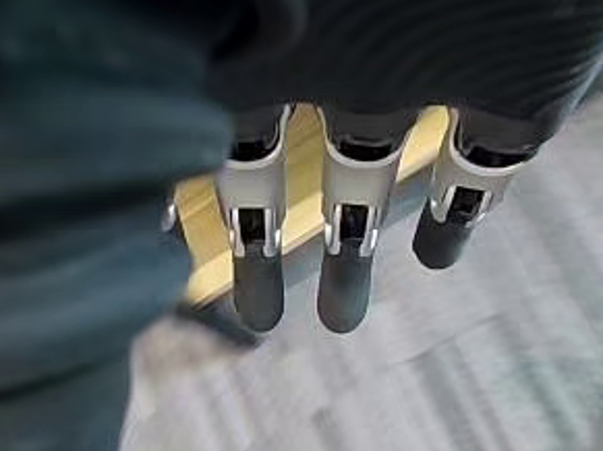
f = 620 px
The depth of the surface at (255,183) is 0.131 m.
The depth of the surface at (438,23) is 0.069 m.
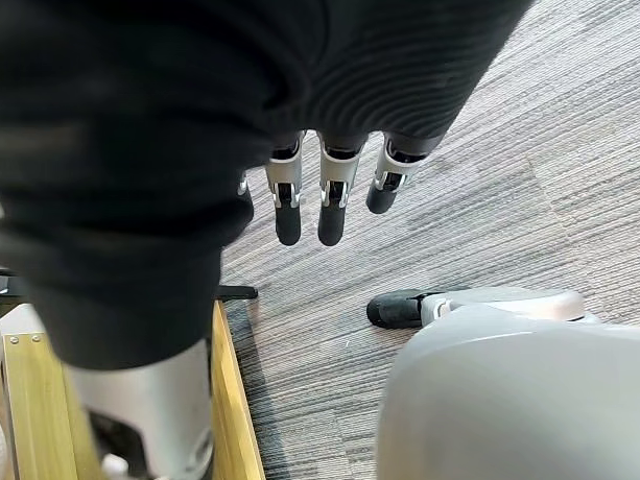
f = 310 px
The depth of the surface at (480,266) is 0.506 m.
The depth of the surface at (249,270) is 0.710 m.
